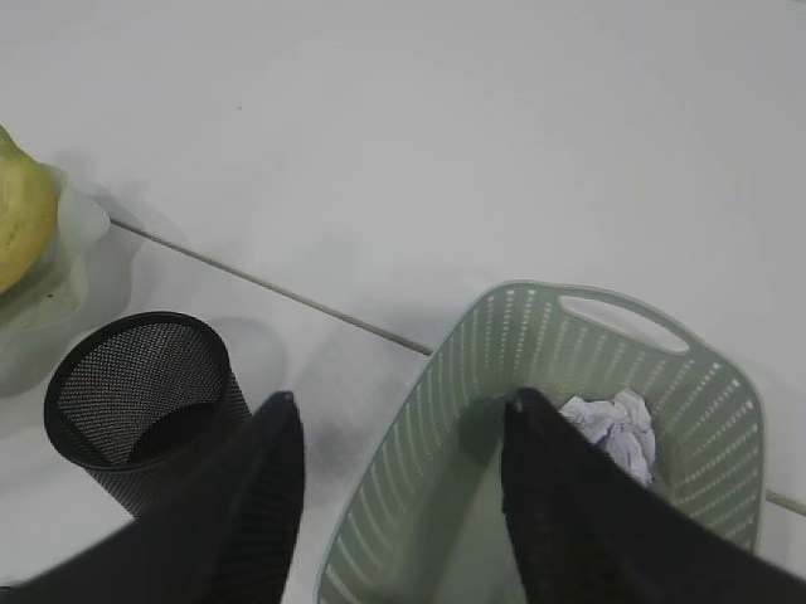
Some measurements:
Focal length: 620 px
My hand camera: how far up or down to the waste paper at 611,428 from my aim, in m? Answer: 0.147 down
What distance is the basket at 530,366 from the robot's fingertips, in m? Answer: 0.276
How far ahead of the fingertips is the waste paper at 611,428, measured along the gripper's pointing direction, in m? Answer: 0.178
How far apart sideways are the gripper tips and the waste paper at 611,428, and in what direction, in m? Answer: 0.121 right
